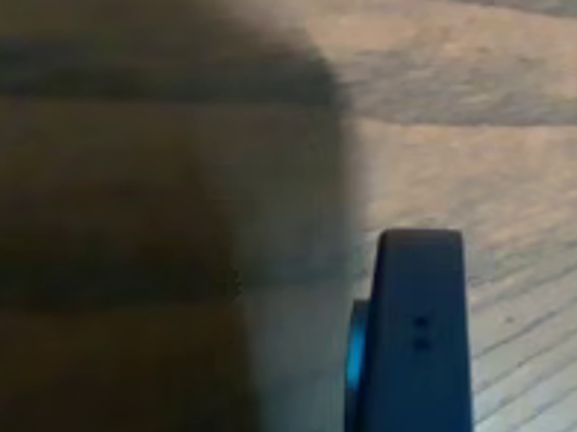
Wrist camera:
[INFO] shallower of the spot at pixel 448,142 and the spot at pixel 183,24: spot at pixel 183,24
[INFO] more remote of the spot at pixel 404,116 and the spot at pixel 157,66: spot at pixel 404,116
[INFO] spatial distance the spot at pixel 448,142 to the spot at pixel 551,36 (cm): 2
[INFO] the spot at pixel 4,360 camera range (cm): 8
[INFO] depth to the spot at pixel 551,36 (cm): 12
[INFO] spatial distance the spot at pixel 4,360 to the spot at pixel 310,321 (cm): 3
